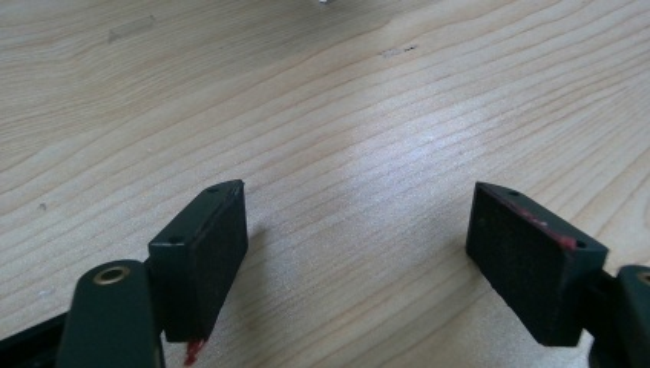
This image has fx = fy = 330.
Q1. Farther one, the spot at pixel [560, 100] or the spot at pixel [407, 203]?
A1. the spot at pixel [560, 100]

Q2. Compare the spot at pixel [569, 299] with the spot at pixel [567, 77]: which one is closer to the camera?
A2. the spot at pixel [569, 299]

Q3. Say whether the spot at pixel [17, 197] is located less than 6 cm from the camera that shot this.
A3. no

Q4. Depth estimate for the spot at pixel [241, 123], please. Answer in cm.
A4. ~12.9 cm

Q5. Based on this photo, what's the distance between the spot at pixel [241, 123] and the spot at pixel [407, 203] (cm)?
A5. ~7.0 cm

